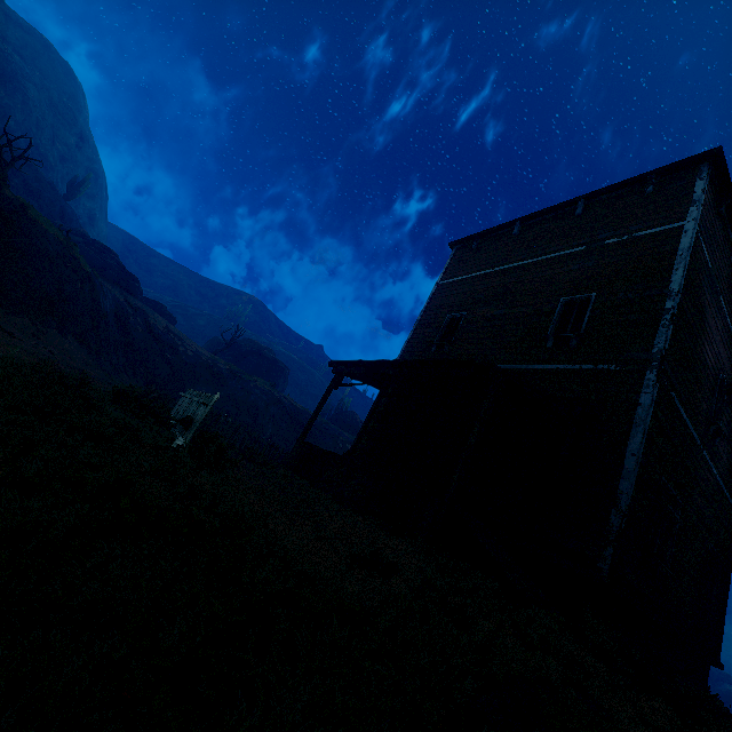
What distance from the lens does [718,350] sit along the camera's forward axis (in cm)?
954

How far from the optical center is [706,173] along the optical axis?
8.81 metres

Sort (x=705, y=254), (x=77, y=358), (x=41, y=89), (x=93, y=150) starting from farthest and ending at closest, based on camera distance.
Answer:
(x=93, y=150) → (x=41, y=89) → (x=77, y=358) → (x=705, y=254)

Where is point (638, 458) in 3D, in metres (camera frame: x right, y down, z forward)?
(4.84, 1.63, 6.49)

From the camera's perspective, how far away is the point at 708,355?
8.99 m

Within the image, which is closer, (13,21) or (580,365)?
(580,365)

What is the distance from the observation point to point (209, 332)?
6381 cm

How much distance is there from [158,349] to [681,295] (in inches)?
1118

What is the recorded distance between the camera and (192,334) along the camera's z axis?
204ft

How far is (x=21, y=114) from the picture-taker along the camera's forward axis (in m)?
41.1

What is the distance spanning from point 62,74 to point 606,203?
79.2 metres

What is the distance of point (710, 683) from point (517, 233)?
57308mm

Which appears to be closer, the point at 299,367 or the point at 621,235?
the point at 621,235

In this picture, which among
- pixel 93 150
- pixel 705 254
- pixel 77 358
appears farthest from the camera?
pixel 93 150

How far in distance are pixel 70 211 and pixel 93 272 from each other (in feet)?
84.5

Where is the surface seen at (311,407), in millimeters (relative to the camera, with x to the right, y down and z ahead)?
(-9078, 6976, 61156)

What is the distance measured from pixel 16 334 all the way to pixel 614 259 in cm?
1644

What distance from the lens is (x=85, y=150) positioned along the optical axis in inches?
2144

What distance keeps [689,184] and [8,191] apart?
24081 mm

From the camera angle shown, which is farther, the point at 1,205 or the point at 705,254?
the point at 1,205

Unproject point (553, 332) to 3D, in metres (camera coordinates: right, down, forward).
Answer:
(4.79, -0.86, 9.38)

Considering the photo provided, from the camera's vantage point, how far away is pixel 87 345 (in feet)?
51.9

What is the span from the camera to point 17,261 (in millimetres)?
13570
